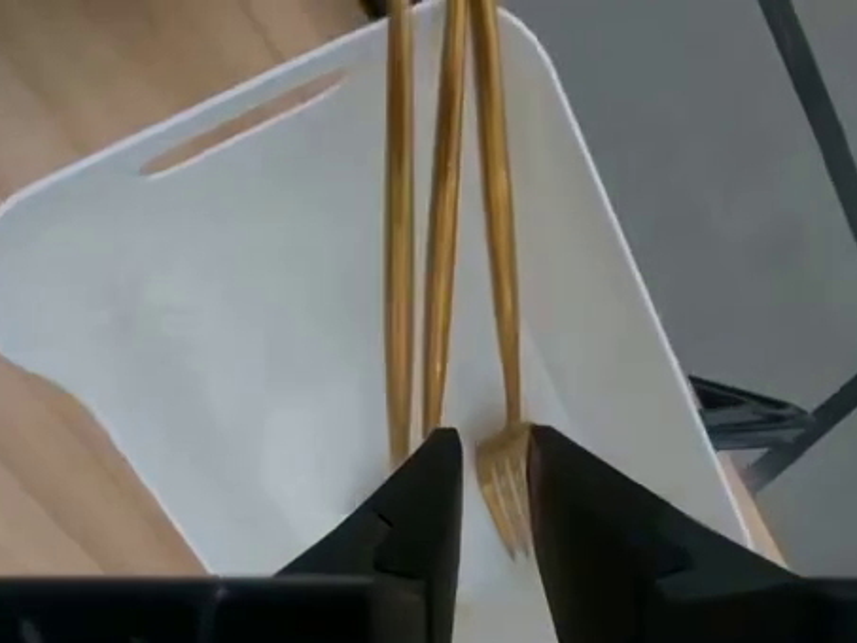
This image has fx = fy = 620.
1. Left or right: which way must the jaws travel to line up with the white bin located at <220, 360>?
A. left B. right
A. left
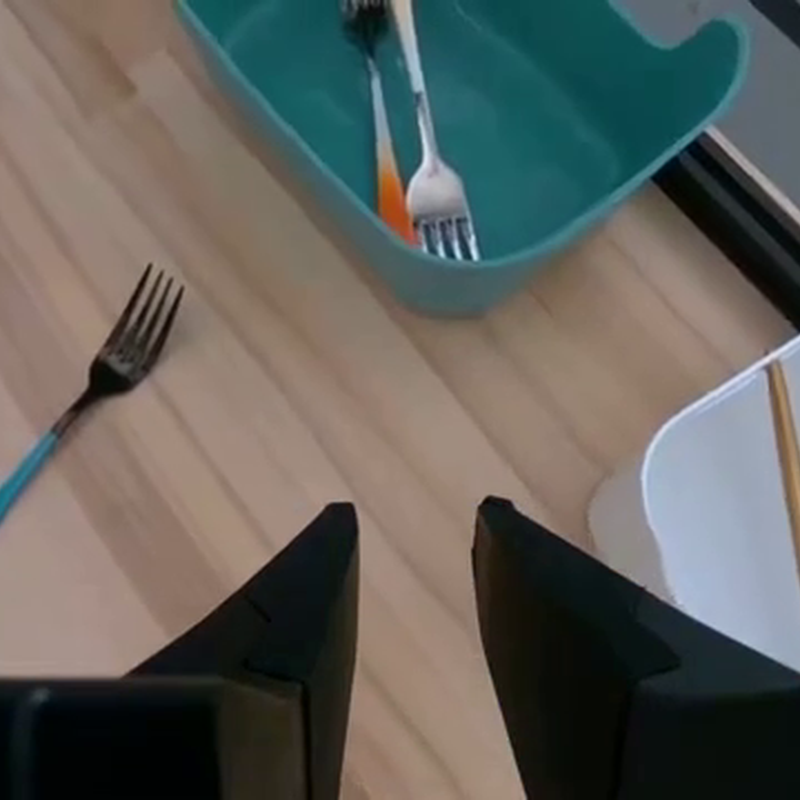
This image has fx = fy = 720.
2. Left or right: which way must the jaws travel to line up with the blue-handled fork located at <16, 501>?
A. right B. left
B. left
